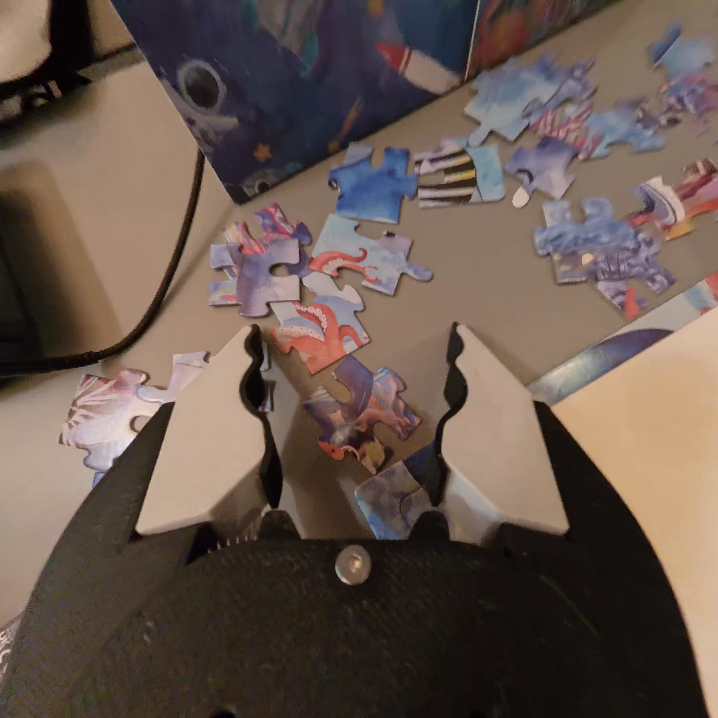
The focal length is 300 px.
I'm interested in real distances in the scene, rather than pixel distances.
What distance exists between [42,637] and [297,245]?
152 mm

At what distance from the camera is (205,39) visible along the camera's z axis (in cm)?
10.8

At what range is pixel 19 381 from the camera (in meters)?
0.149

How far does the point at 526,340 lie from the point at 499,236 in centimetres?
5.7

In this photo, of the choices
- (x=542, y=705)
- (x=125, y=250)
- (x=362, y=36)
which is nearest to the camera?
(x=542, y=705)

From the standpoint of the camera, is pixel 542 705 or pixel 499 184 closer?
pixel 542 705

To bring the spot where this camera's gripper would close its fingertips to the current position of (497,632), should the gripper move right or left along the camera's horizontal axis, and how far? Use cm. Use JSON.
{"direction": "right", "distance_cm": 2.0}

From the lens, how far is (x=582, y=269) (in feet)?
0.498

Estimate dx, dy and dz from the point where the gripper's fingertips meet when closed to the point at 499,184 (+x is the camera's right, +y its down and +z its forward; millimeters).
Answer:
(76, -80, 10)

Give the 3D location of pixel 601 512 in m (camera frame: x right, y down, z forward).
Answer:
(0.050, 0.032, 0.062)

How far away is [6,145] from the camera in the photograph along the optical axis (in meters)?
0.176

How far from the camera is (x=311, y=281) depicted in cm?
15.6

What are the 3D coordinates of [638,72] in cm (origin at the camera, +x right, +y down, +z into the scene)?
(16.3, -16.6, 17.5)

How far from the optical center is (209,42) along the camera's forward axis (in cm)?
10.9

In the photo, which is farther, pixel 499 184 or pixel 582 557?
pixel 499 184

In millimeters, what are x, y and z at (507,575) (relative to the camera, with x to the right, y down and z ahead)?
(24, 35, 49)

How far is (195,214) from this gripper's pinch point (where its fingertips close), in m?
0.112

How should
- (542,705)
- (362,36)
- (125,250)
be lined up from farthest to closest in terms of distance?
1. (125,250)
2. (362,36)
3. (542,705)

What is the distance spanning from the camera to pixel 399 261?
156mm

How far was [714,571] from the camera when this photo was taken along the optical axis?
12.5cm

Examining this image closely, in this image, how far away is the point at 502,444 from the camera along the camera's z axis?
0.252 feet

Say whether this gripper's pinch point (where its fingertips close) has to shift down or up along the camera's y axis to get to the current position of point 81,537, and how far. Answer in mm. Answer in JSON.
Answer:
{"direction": "down", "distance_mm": 48}

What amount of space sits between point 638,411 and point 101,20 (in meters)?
0.383

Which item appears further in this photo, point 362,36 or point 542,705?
point 362,36

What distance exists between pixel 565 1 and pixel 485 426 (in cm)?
24.7

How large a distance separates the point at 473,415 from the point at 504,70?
0.210 m

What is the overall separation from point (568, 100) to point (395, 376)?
0.612ft
